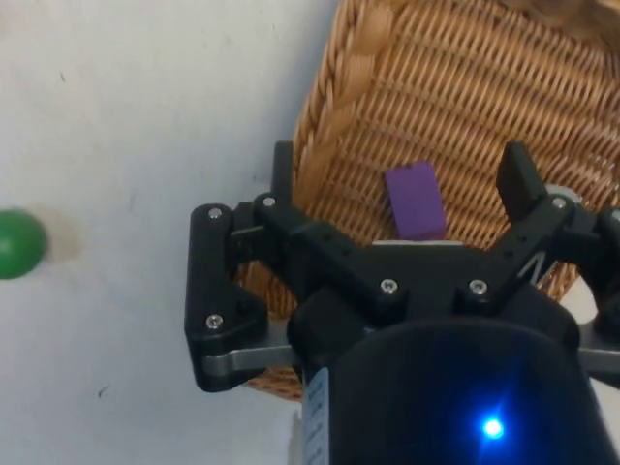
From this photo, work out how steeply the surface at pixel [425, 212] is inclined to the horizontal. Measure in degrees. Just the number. 40
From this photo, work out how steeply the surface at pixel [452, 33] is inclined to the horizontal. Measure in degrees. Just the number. 2
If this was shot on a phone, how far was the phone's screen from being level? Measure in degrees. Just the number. 30
